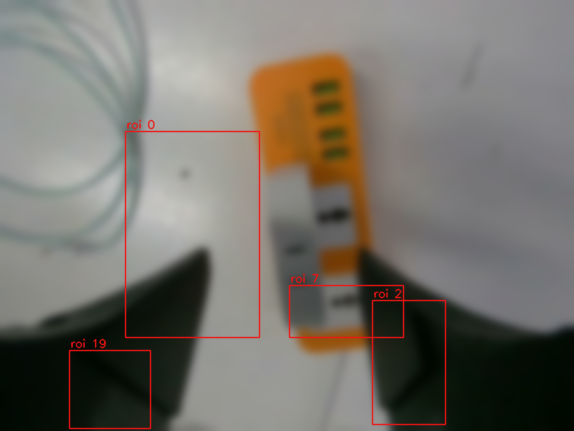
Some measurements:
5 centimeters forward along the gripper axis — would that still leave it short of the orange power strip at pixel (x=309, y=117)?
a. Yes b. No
a
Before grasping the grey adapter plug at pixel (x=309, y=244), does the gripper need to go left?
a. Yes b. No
b
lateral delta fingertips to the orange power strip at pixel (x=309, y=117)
1.2 centimeters to the right
